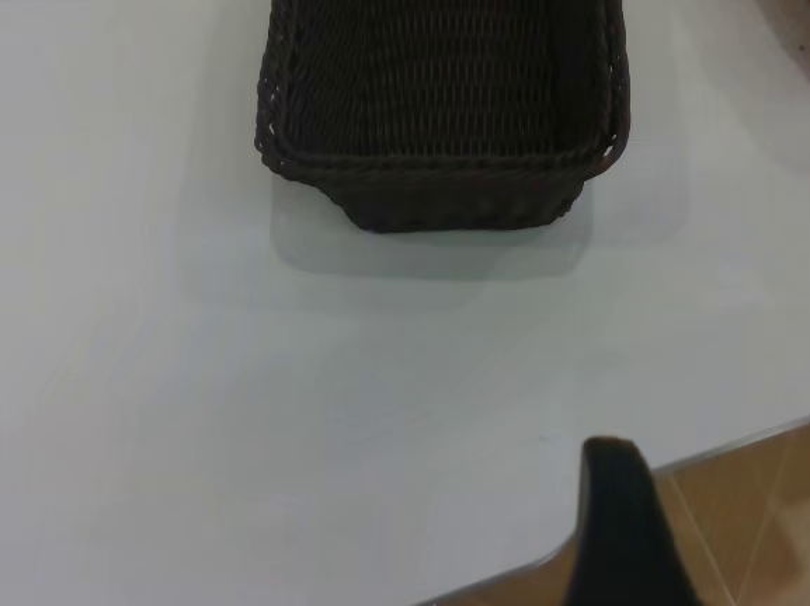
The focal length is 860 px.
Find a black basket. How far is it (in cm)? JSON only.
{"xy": [441, 96], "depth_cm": 57.5}
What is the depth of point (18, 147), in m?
0.583
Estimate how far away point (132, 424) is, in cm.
49.4
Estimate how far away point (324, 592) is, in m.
0.451
